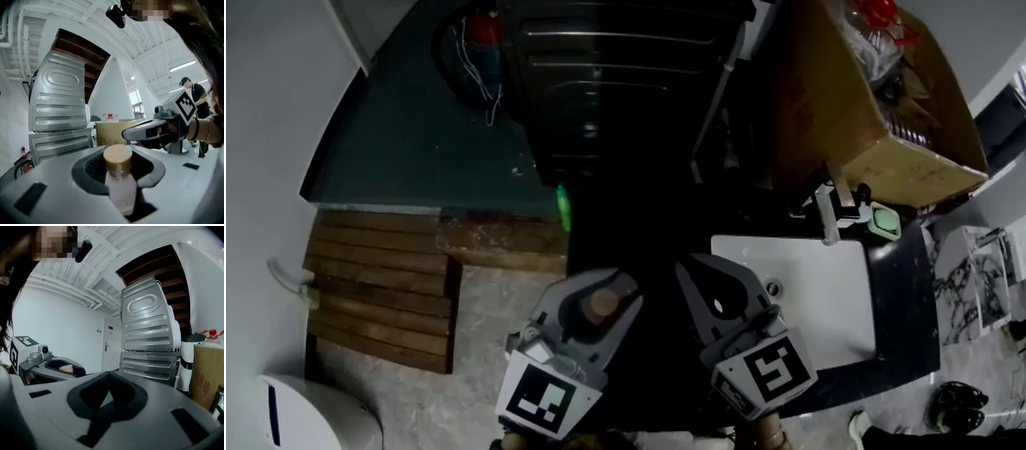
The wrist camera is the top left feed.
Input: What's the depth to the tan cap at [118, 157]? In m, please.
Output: 0.069m
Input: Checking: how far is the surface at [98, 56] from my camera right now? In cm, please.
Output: 126.5cm
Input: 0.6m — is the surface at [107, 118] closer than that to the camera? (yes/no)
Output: No
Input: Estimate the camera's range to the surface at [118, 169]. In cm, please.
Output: 6.9cm
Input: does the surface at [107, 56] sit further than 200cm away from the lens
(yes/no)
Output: No
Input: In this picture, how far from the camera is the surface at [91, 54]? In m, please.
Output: 1.179m
